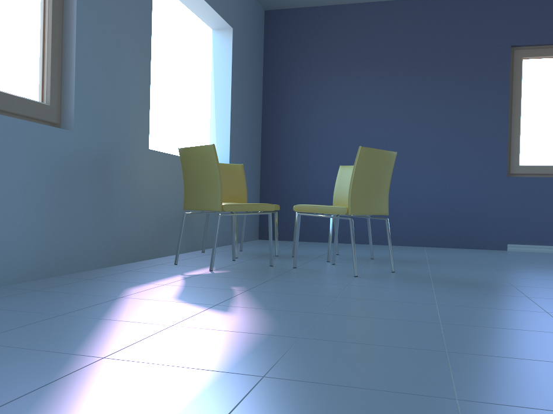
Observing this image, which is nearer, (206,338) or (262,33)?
(206,338)

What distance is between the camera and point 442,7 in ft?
17.1

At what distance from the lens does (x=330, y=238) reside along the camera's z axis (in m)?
3.51

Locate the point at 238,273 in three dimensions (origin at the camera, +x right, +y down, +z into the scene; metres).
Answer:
(-0.20, 0.36, 2.80)

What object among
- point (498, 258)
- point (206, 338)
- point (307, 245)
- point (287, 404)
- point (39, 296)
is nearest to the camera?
point (287, 404)

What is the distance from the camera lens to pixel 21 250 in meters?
2.26

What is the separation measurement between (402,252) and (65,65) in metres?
3.08

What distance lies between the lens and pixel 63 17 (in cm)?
261

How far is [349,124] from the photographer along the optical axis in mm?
5446

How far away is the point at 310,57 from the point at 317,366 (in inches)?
189

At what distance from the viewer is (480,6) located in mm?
5122

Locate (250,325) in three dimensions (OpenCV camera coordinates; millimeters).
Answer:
(-78, 361, 1579)

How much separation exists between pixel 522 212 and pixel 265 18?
3315 millimetres

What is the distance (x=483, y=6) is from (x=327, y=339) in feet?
15.5

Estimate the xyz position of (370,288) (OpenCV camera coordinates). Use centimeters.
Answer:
(43, 37, 241)

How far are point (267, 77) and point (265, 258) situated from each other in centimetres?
270

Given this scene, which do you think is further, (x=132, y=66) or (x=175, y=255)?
(x=175, y=255)

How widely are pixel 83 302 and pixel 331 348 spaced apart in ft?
3.23

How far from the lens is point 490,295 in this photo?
7.48ft

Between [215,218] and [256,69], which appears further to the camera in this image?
[256,69]

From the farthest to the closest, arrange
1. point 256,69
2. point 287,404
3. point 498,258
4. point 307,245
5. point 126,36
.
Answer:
point 256,69 > point 307,245 > point 498,258 > point 126,36 > point 287,404

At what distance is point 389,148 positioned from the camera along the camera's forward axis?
5.34 m

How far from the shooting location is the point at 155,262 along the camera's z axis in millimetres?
3198
